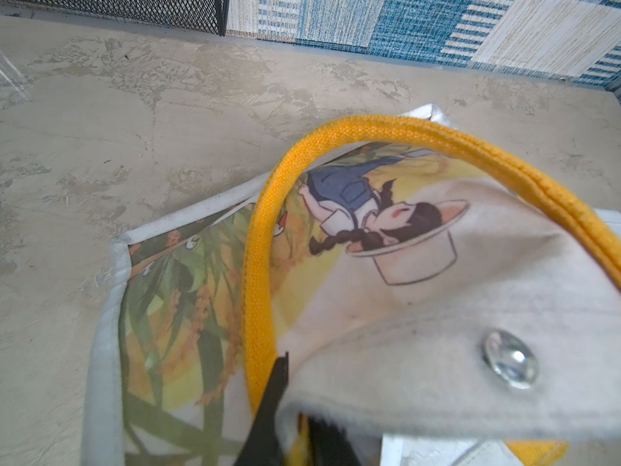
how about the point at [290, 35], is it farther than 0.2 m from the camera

yep

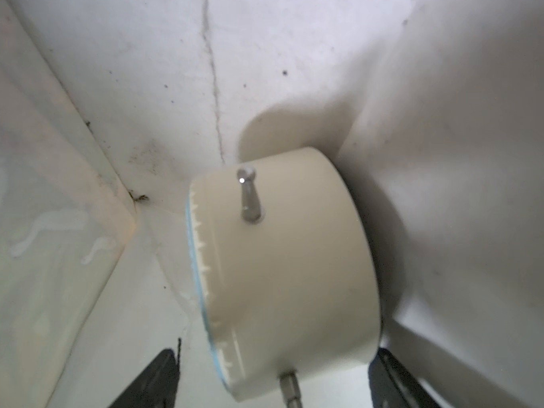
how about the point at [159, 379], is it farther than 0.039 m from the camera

yep

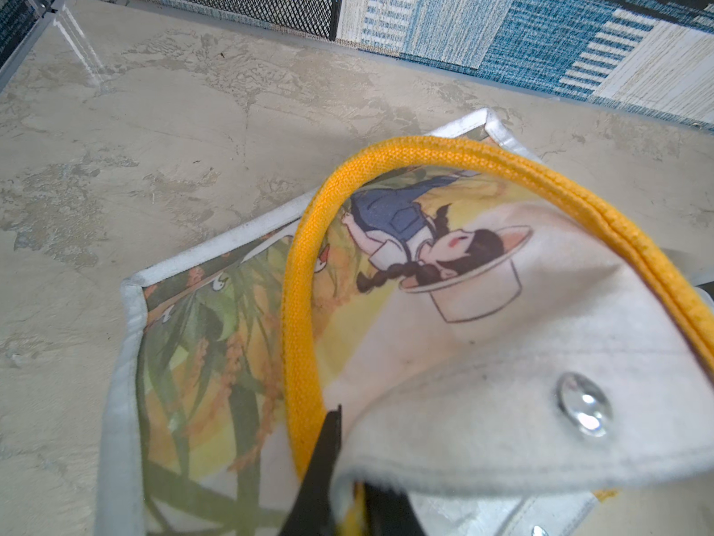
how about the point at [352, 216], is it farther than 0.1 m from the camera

yep

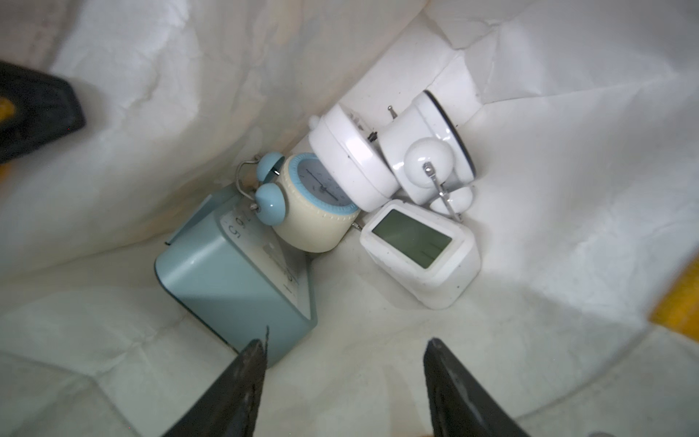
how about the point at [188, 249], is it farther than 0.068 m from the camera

yep

